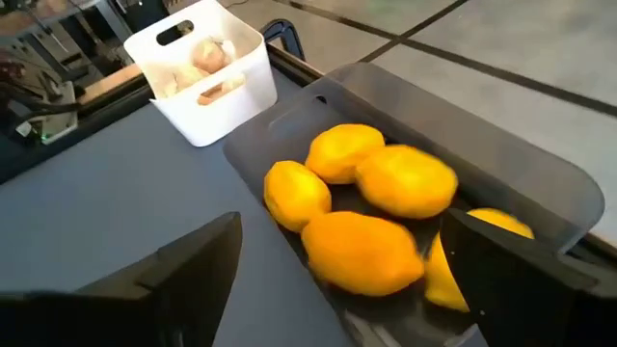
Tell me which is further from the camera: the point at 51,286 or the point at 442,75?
the point at 442,75

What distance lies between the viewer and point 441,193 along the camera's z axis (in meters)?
0.220

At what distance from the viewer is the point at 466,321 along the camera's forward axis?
0.639ft

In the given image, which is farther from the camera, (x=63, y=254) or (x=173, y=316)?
(x=63, y=254)

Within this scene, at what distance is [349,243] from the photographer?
20.0cm

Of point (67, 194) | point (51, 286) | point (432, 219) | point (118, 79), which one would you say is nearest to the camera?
point (432, 219)

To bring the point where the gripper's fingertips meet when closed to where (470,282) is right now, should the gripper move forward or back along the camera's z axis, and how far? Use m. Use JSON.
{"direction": "back", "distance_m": 0.020}

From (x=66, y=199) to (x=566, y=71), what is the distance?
6.457 feet

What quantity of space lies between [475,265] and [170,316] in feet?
0.256

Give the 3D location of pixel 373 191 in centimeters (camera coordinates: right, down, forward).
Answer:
(4.8, 1.3, 23.5)

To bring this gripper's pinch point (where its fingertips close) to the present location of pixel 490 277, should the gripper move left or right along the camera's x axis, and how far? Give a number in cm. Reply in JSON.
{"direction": "right", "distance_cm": 3.6}

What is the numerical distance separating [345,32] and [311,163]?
2.332 meters

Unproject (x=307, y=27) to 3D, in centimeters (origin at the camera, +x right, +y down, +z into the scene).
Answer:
(-1.8, -120.1, 254.4)

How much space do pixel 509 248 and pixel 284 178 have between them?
0.605ft

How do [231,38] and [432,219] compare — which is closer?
[432,219]

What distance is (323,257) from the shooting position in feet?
0.666

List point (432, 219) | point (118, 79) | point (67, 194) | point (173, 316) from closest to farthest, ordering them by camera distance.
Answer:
point (173, 316) < point (432, 219) < point (67, 194) < point (118, 79)

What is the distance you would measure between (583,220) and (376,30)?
2.357 metres

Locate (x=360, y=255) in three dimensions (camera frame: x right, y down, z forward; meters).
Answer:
(0.032, 0.051, 0.194)

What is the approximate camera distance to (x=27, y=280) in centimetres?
31.9

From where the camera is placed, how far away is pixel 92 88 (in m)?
0.580

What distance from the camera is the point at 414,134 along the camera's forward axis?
0.260m

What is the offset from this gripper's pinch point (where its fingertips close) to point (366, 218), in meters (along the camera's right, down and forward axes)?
(0.028, 0.011, 0.100)

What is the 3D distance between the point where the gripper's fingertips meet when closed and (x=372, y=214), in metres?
0.155

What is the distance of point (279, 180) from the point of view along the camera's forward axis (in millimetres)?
246

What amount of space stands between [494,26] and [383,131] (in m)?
2.101

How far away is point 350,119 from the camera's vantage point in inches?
13.09
